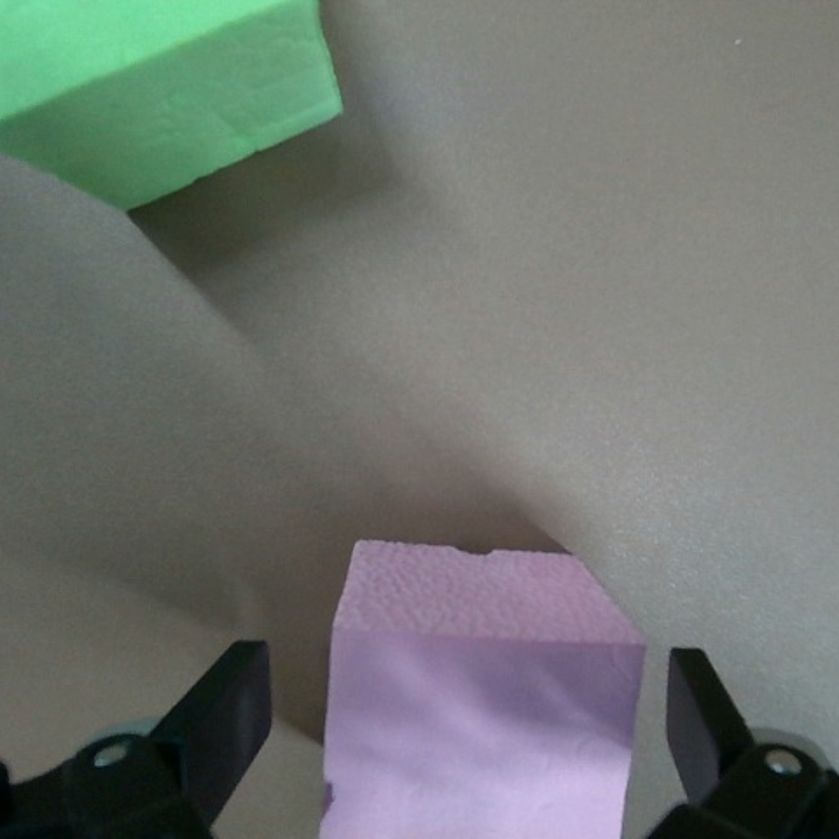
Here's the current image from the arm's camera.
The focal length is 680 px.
offset fingertips→the pale pink block, gripper frame, all three axes
Report lengths in millimetres.
=> The end effector reaches the pale pink block with its fingertips after moving 5 millimetres right, 20 millimetres up and 39 millimetres back.
